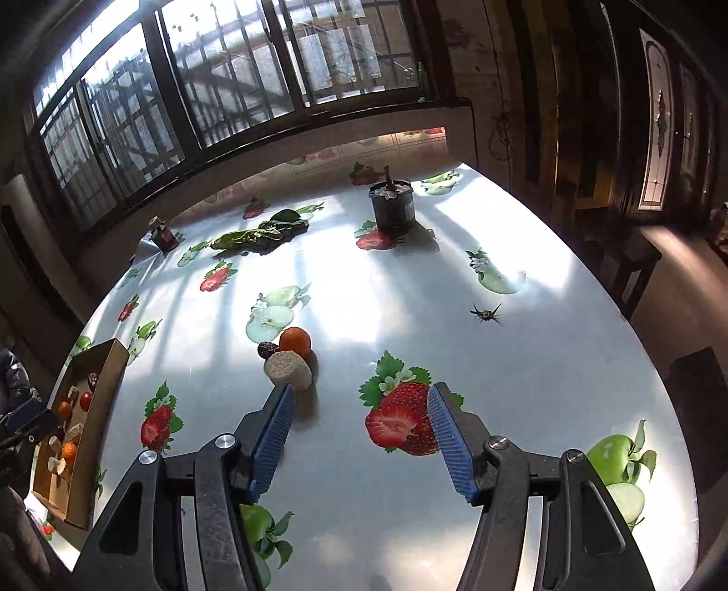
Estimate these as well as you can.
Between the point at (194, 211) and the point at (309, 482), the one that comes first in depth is the point at (309, 482).
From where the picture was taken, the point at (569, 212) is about 96.0 centimeters away.
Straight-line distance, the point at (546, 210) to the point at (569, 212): 12.3 centimeters.
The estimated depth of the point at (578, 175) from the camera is 82.6 centimeters.
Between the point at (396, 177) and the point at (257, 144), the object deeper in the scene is the point at (257, 144).
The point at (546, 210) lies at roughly 101.7 centimeters from the camera.
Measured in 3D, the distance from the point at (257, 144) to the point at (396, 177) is 88.7 centimeters.
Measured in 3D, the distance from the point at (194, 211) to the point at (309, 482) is 74.9 centimeters.
